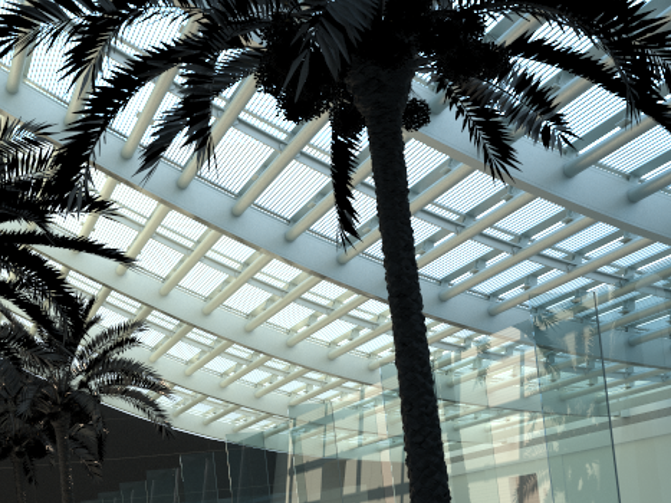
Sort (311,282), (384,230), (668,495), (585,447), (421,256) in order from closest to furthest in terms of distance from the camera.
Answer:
(668,495) < (585,447) < (384,230) < (421,256) < (311,282)

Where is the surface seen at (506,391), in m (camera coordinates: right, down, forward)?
(1.35, 1.10, 9.84)

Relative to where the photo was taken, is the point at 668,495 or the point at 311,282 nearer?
the point at 668,495

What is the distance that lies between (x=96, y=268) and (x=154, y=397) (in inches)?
427

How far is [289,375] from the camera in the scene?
29944 mm

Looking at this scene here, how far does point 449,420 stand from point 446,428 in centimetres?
11

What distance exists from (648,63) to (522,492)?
349cm

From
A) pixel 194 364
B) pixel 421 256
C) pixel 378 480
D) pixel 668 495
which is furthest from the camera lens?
pixel 194 364

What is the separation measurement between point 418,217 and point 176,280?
26.0 ft

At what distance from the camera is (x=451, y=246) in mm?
19200

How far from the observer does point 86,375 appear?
88.3ft

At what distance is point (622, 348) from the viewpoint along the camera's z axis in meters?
8.26

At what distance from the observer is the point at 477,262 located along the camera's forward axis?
2067cm

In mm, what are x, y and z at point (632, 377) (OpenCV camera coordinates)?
(1954, 813, 8135)

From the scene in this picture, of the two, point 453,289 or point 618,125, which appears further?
point 453,289

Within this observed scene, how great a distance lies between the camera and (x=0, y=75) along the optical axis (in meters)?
20.2

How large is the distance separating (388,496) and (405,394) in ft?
13.0

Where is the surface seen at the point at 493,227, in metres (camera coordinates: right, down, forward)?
(2.38, -0.35, 19.08)

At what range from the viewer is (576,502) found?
817 centimetres

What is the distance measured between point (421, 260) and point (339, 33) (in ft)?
43.2

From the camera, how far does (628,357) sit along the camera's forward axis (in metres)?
8.19

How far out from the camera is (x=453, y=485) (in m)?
10.8

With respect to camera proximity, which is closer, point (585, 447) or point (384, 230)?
point (585, 447)
